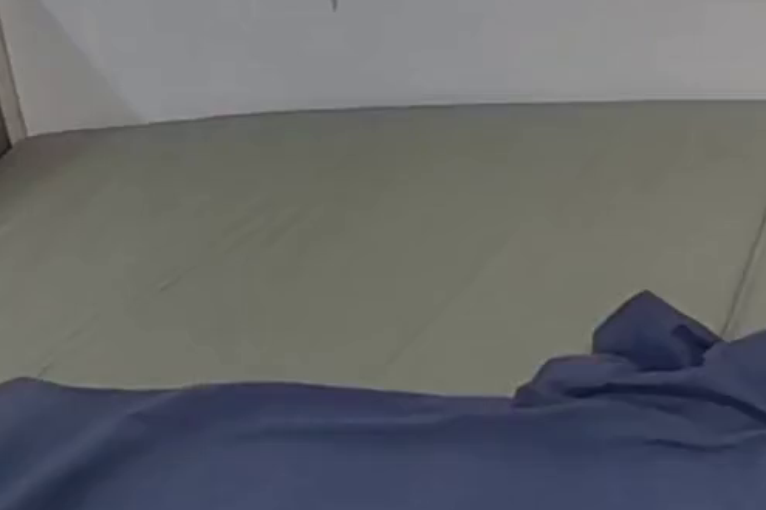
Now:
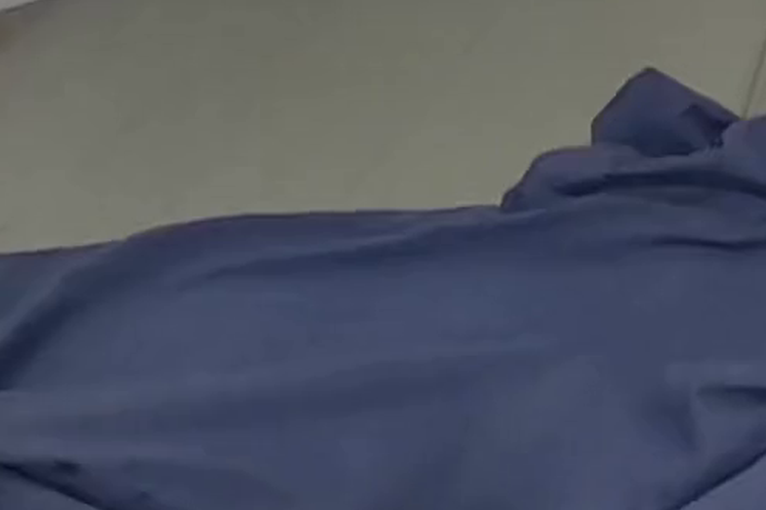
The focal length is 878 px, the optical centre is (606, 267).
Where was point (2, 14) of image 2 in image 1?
[45, 138]
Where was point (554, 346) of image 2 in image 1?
out of view
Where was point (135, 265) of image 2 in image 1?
[188, 414]
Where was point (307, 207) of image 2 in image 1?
[342, 381]
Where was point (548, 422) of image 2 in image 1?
out of view
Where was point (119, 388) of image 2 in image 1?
out of view
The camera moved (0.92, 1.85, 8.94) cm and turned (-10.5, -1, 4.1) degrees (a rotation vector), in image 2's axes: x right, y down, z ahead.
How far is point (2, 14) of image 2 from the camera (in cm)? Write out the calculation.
In image 1: (45, 138)
Lens distortion: too large to triangulate
Estimated depth ≈ 107.2 cm
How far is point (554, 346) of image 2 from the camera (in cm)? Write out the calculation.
In image 1: out of view, so can't triangulate
Estimated depth ≈ 38.3 cm
